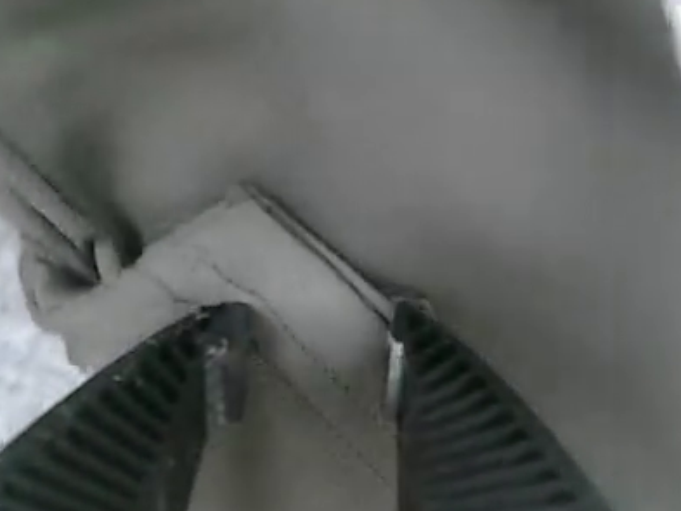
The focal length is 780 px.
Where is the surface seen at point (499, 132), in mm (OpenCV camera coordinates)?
(22, -17, 111)

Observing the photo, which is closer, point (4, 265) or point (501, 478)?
point (501, 478)

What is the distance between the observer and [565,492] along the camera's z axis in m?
0.092

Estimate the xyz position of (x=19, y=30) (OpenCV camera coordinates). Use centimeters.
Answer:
(-4.3, -3.0, 10.2)

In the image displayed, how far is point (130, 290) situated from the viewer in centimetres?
11.7

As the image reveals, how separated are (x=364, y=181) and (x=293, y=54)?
2.1 centimetres

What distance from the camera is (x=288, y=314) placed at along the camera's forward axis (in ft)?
0.393

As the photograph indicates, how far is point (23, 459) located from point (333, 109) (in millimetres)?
59

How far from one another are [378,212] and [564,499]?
0.045 metres

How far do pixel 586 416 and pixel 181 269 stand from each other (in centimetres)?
6.8

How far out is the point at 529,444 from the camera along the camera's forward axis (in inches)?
3.90

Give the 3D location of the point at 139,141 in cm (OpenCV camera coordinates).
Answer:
(-2.9, -1.6, 10.9)

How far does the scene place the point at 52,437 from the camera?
94 mm

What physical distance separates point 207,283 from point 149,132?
0.080 feet

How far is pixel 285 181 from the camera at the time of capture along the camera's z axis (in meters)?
0.113

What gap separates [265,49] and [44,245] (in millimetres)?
45

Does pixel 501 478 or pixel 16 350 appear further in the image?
pixel 16 350

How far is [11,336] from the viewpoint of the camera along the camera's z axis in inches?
5.01

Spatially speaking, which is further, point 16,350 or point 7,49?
point 16,350

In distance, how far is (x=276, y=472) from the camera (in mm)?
131

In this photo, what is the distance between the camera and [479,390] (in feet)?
0.353
